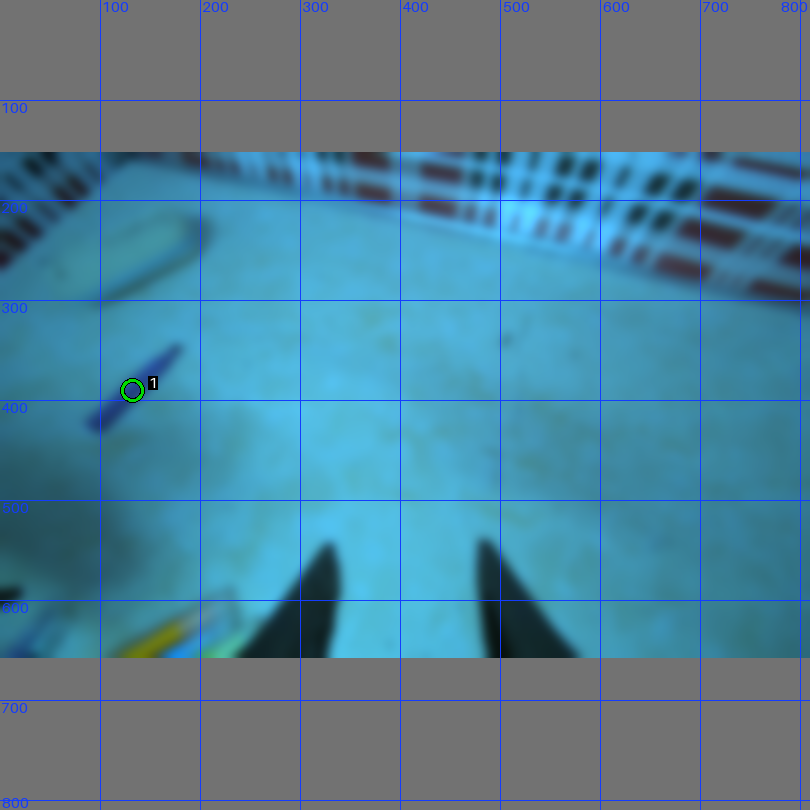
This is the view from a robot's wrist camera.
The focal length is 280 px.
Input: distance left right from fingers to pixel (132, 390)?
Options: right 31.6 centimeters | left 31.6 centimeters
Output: left 31.6 centimeters
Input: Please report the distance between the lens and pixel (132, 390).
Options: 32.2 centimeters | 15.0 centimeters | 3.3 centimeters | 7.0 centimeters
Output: 32.2 centimeters
